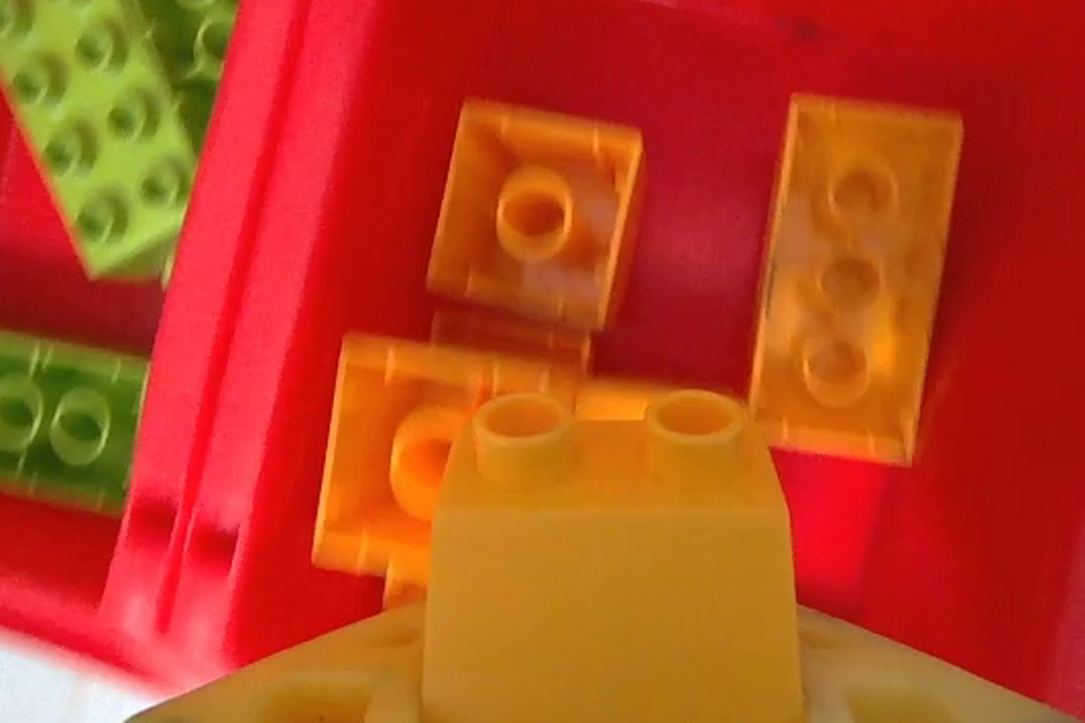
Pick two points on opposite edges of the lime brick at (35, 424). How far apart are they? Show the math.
Real size ≈ 3.4 cm
Opposite edges: (22, 493), (52, 343)
Size in the image = √((52 − 22)² + (493 − 343)²) = 153 px
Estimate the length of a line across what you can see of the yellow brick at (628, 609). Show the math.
Real size ≈ 2.9 cm
Opposite edges: (428, 609), (794, 609)
Size in the image = 794 − 428 = 366 px
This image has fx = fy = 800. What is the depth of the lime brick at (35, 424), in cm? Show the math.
Distance from the camera = focal length × real size ÷ size in the image = 800 × 3.4 ÷ 153 = 17.8 cm
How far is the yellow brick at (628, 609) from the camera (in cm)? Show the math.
Distance from the camera = focal length × real size ÷ size in the image = 800 × 2.9 ÷ 366 = 6.3 cm
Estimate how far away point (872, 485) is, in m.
0.17
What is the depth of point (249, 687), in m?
0.07
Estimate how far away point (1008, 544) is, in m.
0.12
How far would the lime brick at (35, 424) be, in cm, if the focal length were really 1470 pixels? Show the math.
Distance from the camera = focal length × real size ÷ size in the image = 1470 × 3.4 ÷ 153 = 32.7 cm
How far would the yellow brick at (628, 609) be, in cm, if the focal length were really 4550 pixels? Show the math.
Distance from the camera = focal length × real size ÷ size in the image = 4550 × 2.9 ÷ 366 = 36.1 cm
